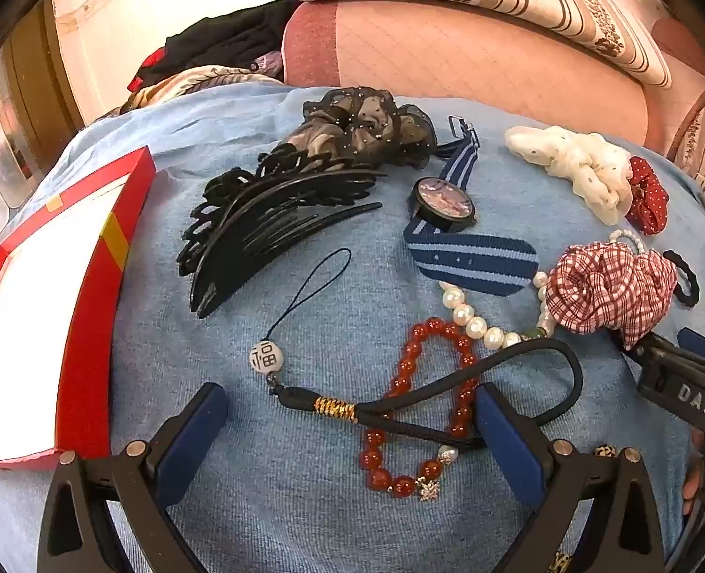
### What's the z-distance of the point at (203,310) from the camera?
10.9 centimeters

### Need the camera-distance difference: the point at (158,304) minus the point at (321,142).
-3.3 centimeters

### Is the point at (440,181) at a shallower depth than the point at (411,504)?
no

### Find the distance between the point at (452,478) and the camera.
8.0 centimeters

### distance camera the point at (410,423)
9.2 centimeters

